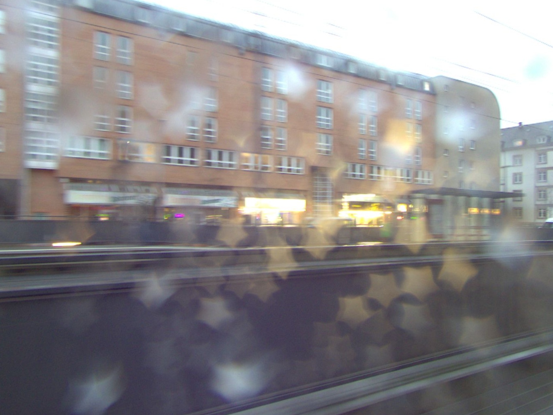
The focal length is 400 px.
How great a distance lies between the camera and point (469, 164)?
56.8 meters

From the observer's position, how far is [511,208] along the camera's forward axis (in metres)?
78.9

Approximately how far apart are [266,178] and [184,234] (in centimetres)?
2515

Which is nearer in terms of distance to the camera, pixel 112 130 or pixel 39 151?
pixel 39 151

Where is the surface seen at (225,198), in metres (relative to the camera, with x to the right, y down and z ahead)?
(-4.80, -0.80, 36.91)

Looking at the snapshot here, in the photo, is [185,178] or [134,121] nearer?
[134,121]

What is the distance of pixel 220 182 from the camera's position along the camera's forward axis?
125ft

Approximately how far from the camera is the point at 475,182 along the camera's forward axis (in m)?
57.0

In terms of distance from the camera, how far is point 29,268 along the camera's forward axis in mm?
9376

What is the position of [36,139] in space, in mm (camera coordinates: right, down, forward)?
(-18267, -4990, 29397)

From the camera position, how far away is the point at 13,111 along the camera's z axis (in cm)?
2833

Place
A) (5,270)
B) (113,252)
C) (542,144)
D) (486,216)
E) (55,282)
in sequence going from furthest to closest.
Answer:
(542,144) → (486,216) → (113,252) → (5,270) → (55,282)

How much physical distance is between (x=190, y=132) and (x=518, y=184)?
219 ft

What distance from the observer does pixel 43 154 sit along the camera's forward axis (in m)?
29.6

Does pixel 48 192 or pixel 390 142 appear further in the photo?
pixel 390 142

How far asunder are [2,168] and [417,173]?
4469 cm

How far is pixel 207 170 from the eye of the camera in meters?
30.3

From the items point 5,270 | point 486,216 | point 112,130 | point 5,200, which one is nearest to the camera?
point 5,270

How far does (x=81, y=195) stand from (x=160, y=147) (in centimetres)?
774

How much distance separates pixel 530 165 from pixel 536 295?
280ft

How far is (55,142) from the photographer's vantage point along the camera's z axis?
2975 cm

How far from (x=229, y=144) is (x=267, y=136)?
19.3 ft

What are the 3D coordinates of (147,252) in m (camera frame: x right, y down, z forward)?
(-3.64, 1.22, 11.03)
